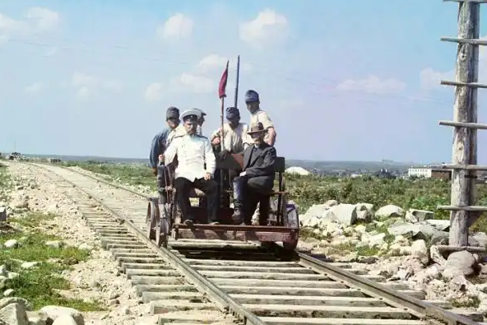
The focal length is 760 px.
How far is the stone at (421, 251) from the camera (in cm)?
1107.8
